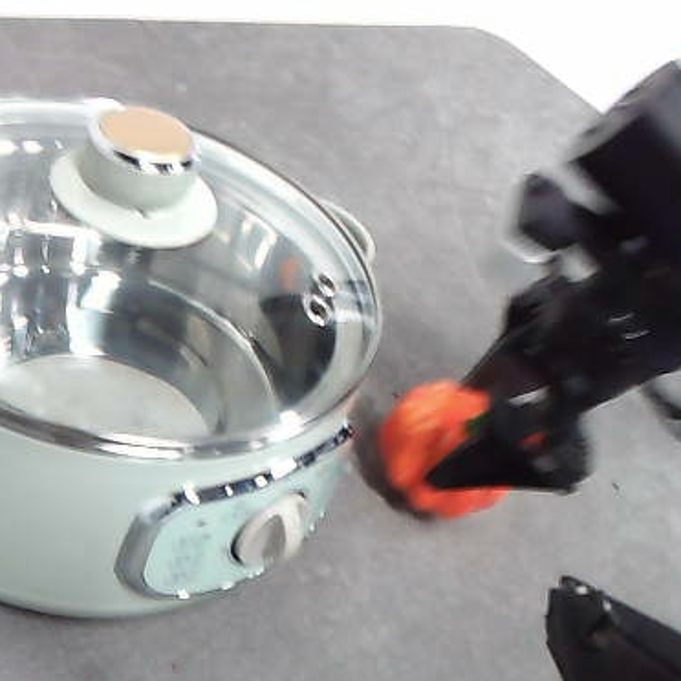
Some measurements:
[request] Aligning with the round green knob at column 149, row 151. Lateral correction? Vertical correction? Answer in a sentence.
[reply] The alignment correction needed for the round green knob at column 149, row 151 in the tool frame is 0.050 m left and 0.064 m up.
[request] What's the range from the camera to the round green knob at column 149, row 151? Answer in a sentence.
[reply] The z-distance from the camera to the round green knob at column 149, row 151 is 0.333 m.
